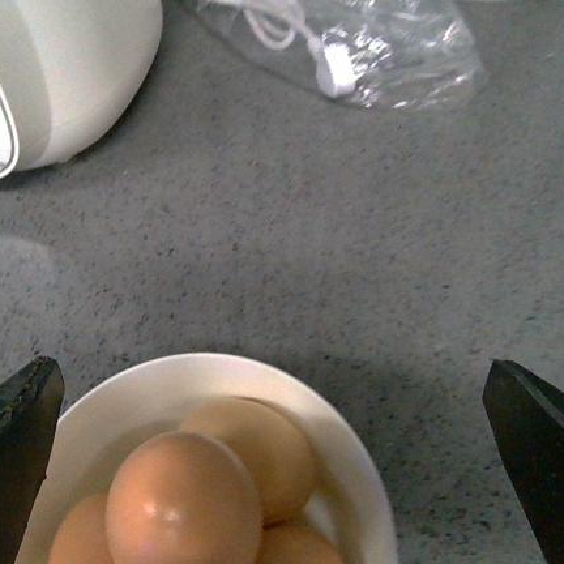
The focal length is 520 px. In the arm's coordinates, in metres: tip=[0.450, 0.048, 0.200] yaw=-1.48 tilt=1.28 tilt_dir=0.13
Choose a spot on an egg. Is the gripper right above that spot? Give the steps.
Egg: pixel (183, 505)
Where the gripper would land: (276, 510)
Error right in the picture ≈ -0.022 m
Error up in the picture ≈ -0.011 m
Picture right, in the arm's axes = (cos(yaw), sin(yaw)) = (cos(-1.48), sin(-1.48)) = (0.091, -0.996)
Picture up, in the arm's axes = (-sin(yaw), cos(yaw)) = (0.996, 0.091)
Move = error right · picture right + error up · picture up = -0.022 · (0.091, -0.996) + (-0.011) · (0.996, 0.091) = (-0.013, 0.021) m
New position = tip + move = (0.450, 0.048) + (-0.013, 0.021) = (0.437, 0.069) m
Length of the move = √((-0.013)² + 0.021²) = 0.025 m
Lined up (within 0.02 m)? 0.025 ≥ 0.02, so no
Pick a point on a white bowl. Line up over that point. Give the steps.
White bowl: pixel (145, 401)
Where the gripper would land: (276, 510)
Error right in the picture ≈ -0.047 m
Error up in the picture ≈ 0.038 m
Picture right, in the arm's axes = (cos(yaw), sin(yaw)) = (cos(-1.48), sin(-1.48)) = (0.091, -0.996)
Picture up, in the arm's axes = (-sin(yaw), cos(yaw)) = (0.996, 0.091)
Move = error right · picture right + error up · picture up = -0.047 · (0.091, -0.996) + 0.038 · (0.996, 0.091) = (0.034, 0.050) m
New position = tip + move = (0.450, 0.048) + (0.034, 0.050) = (0.484, 0.098) m
Length of the move = √(0.034² + 0.050²) = 0.060 m
Already lined up (within 0.02 m)? 0.060 ≥ 0.02, so no
